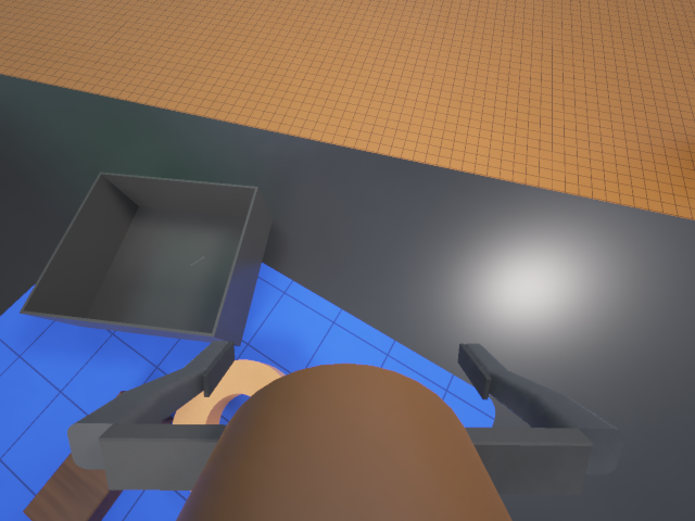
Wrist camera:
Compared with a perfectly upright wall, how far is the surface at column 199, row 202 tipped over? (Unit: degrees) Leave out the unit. 0
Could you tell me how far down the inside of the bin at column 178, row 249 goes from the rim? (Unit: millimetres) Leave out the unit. 39
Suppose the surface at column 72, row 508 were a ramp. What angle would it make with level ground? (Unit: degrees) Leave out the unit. 0
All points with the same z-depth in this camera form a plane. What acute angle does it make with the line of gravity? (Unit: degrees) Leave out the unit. 67
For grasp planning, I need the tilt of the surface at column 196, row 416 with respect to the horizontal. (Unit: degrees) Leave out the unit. 0
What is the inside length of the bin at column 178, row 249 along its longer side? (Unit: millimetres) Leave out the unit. 109
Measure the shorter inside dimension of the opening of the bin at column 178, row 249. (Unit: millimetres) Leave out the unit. 97
